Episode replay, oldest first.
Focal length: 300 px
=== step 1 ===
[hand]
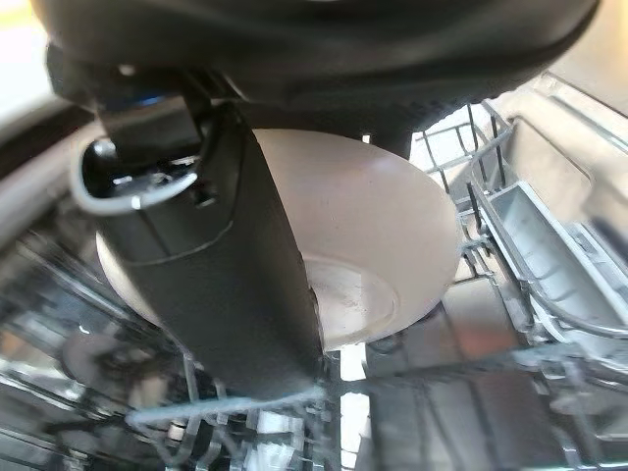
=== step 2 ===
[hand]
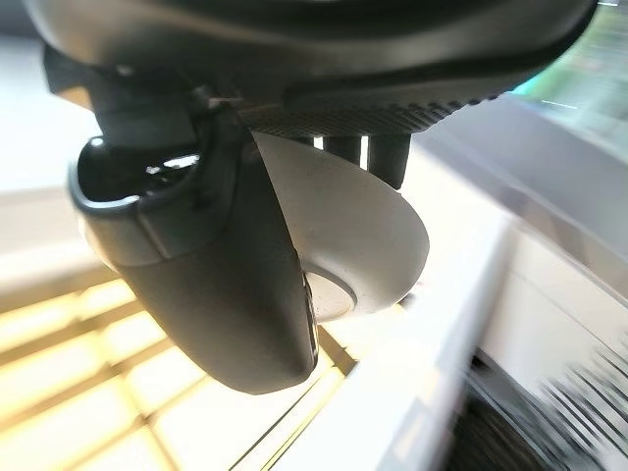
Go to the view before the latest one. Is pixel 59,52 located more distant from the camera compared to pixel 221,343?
No
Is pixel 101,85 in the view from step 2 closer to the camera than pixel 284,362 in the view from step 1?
Yes
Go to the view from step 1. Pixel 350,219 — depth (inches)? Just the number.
4
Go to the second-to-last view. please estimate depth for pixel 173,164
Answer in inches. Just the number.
2
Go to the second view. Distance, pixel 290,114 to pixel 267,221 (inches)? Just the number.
1
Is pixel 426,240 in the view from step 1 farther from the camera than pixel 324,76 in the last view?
Yes
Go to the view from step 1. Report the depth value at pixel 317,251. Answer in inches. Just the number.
4
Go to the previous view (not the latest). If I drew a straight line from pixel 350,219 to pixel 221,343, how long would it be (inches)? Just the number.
2
